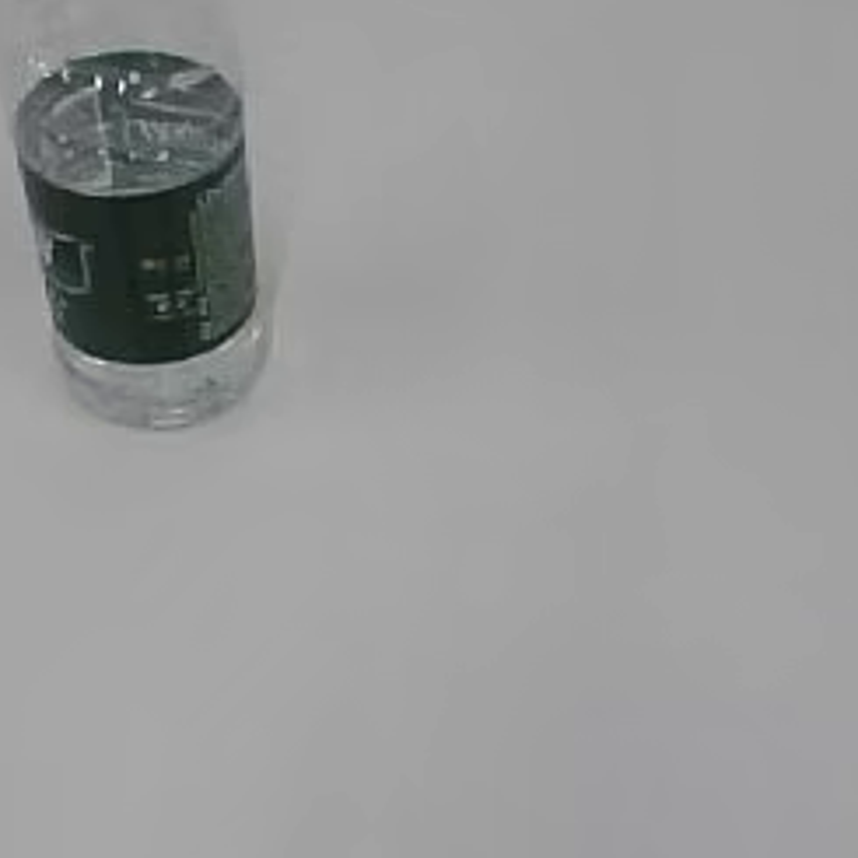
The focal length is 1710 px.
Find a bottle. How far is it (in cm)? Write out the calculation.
Position in the image: (134, 155)
Edges: (15, 162), (245, 120)
Span in pixels = √((245 − 15)² + (162 − 120)²) = 234 px
Real span ≈ 5.7 cm
Distance from the camera = focal length × real span / span in pixels = 1710 × 5.7 / 234 = 41.7 cm
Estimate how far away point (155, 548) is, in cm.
44.0
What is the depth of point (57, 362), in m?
0.480
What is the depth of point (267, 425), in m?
0.468
